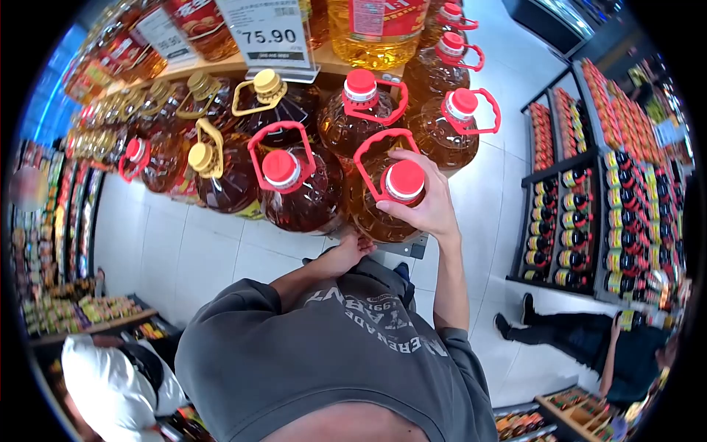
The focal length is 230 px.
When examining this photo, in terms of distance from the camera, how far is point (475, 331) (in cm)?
138.8

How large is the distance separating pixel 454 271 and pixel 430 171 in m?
0.163

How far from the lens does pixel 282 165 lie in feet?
0.862

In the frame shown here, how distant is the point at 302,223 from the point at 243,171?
0.511 feet

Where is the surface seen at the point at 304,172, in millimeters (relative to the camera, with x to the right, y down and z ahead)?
(-70, -77, 305)

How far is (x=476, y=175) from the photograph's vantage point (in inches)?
58.00

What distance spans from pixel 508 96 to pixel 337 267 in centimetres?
243.9

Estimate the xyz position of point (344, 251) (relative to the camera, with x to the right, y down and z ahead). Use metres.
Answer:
(-0.021, 0.049, 0.463)

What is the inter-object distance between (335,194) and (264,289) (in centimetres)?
21.1

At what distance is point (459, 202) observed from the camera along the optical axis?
1.437 m

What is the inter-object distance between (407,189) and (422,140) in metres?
0.157

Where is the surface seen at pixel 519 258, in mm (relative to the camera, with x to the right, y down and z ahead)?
(1241, 236, 1372)

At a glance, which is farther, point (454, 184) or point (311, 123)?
point (454, 184)

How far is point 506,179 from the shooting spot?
1496 mm

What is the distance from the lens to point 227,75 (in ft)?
1.208

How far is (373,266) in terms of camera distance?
1.874 feet

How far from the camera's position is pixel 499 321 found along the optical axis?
1374 mm

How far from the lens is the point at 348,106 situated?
0.313 meters

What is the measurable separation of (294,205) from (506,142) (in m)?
1.947

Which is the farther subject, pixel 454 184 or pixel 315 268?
pixel 454 184
